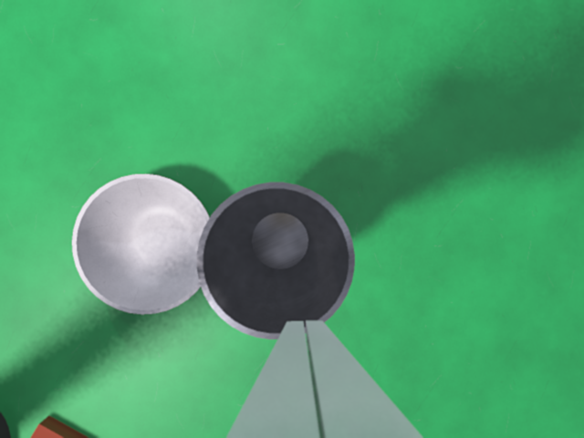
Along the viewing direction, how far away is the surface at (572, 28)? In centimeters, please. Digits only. 21.9
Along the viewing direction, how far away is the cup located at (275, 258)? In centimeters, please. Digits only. 21.2
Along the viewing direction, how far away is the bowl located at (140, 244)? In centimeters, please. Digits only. 20.8
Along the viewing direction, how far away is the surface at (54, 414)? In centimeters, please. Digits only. 21.3
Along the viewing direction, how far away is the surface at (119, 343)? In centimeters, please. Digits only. 21.4
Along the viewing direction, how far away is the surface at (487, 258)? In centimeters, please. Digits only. 22.1
